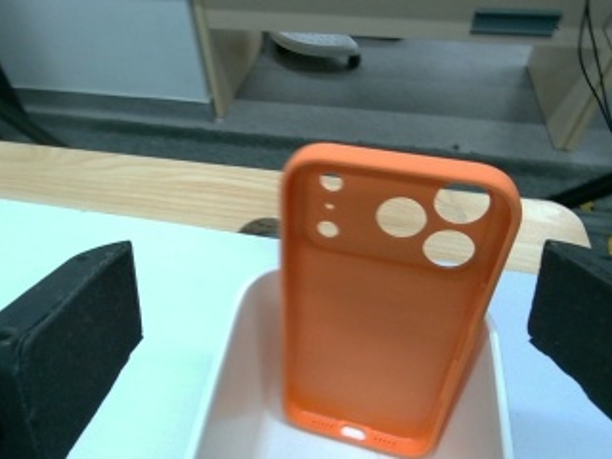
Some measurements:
The camera sees the orange phone case at (393, 308) at a depth of 16.1 centimeters.
The estimated distance from the orange phone case at (393, 308) to the white tray at (226, 402) is 7.1 centimeters.
In the comparison between the spot at (335, 207) and the spot at (389, 44), the closer to the camera is the spot at (335, 207).
Along the optical axis, the spot at (196, 381) lies beyond the white tray at (226, 402) by 8.7 centimeters.
Along the camera's viewing axis, the spot at (519, 159) is 132.7 centimeters out.
